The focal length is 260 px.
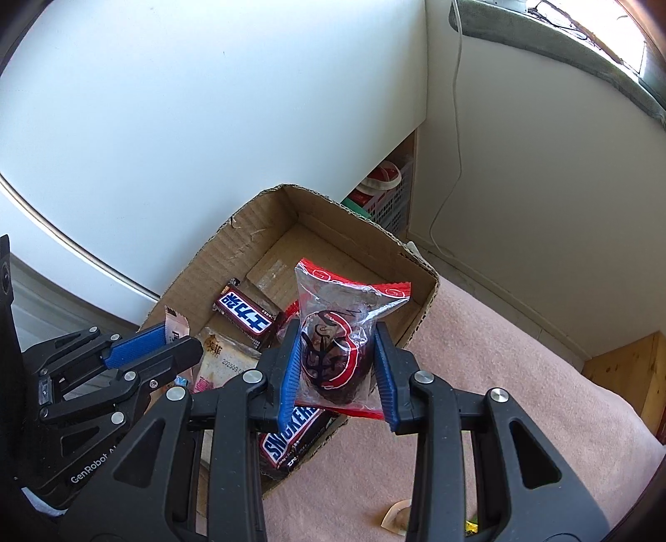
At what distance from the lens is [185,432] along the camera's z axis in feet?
0.174

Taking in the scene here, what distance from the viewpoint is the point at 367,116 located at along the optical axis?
1.193 feet

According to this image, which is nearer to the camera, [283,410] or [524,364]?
[283,410]

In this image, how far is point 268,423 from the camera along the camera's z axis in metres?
0.063

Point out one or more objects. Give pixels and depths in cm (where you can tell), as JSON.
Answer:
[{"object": "open cardboard box", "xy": [246, 246], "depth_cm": 23.4}, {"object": "clear wrapped sweet", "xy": [396, 517]}, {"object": "crate", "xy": [391, 188], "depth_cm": 59.0}, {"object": "pink cloth", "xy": [500, 367], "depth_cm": 16.8}]

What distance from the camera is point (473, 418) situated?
6.2 centimetres

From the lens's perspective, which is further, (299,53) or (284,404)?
(299,53)

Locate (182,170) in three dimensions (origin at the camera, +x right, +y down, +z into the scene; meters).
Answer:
(-0.141, -0.087, 0.198)

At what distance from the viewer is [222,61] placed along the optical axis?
159 mm

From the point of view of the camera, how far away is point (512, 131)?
35.8 cm

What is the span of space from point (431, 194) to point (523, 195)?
0.918 feet

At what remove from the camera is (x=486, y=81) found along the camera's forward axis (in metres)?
0.317

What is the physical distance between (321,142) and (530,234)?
538mm

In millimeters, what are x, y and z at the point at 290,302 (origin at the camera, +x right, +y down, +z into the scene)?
(-38, 34, 224)

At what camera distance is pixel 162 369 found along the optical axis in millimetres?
102

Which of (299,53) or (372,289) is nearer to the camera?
(372,289)

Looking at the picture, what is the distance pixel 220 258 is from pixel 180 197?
7.4 centimetres

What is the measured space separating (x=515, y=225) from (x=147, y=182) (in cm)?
70.2
